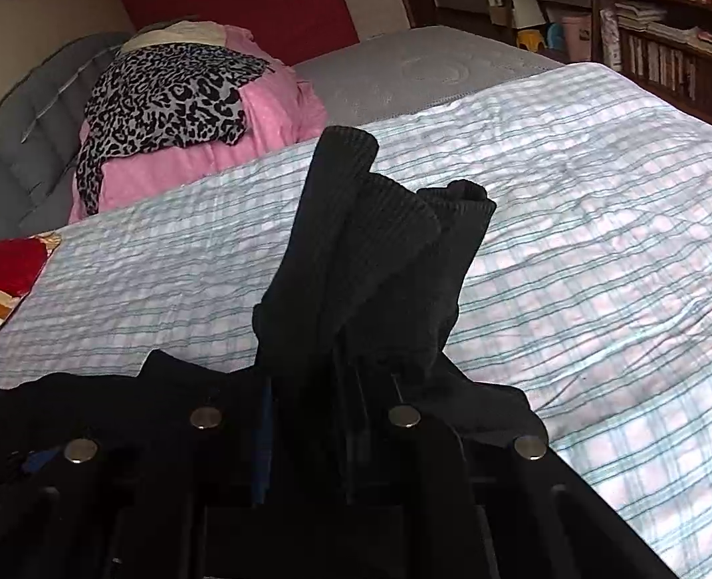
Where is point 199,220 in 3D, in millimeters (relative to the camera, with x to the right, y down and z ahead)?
(-272, -118, 671)

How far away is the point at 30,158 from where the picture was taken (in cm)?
108.4

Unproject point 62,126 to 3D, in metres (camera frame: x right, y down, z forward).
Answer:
(-1.221, -0.658, 1.293)

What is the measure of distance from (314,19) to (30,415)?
3.410 meters

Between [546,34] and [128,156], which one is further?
[546,34]

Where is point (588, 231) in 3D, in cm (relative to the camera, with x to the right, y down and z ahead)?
(26.2, -5.5, 40.1)

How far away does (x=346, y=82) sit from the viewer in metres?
1.709

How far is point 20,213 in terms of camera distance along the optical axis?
1.111 metres

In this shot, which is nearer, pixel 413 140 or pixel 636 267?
pixel 636 267

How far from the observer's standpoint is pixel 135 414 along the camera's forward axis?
0.361m

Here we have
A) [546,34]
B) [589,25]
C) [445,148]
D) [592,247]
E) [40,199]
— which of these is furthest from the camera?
[546,34]

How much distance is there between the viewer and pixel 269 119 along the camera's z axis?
3.462 ft

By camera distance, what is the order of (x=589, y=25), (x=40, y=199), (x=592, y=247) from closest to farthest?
(x=592, y=247), (x=40, y=199), (x=589, y=25)

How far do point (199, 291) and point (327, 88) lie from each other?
4.962 feet

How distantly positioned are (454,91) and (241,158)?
77.6 cm

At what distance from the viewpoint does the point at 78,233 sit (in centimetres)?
74.3

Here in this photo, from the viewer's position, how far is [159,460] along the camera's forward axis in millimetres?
65

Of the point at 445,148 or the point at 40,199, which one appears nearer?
the point at 445,148

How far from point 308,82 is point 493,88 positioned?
1424 mm

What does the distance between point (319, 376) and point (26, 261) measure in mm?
874

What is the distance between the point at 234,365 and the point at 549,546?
1.316ft

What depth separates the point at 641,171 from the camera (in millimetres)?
431

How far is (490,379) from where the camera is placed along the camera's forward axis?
327mm
